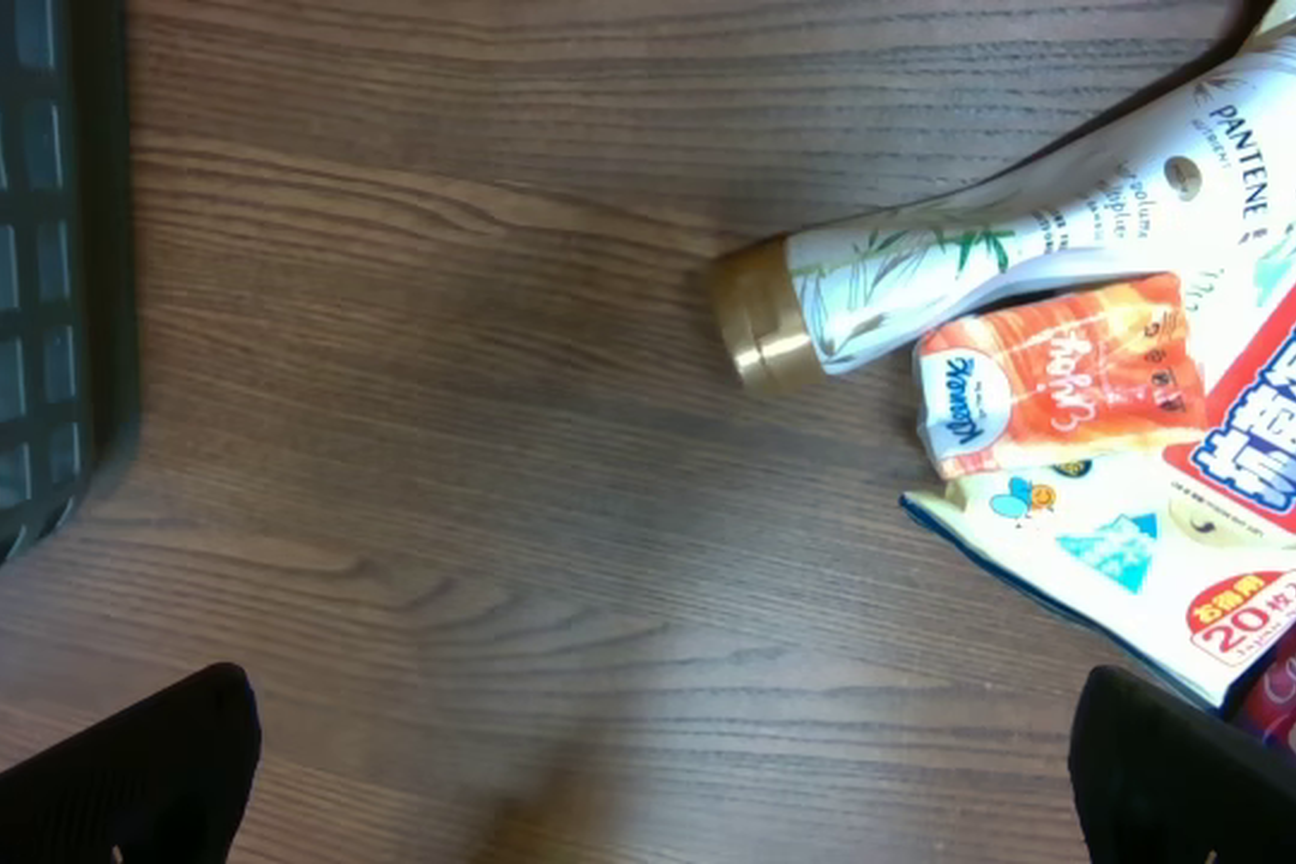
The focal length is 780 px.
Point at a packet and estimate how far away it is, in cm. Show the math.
Pixel: (1062, 382)
Opposite edges: (1040, 304), (1071, 459)
Apparent size = sqrt((1071 - 1040)^2 + (459 - 304)^2) = 158 px
Real size ≈ 4.8 cm
Distance = focal length * real size / apparent size = 780 * 4.8 / 158 = 23.7 cm
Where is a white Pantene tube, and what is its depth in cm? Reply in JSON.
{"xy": [1210, 183], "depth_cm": 20.0}
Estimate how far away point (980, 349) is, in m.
0.24
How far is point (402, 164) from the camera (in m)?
0.28
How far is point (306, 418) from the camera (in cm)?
32.0
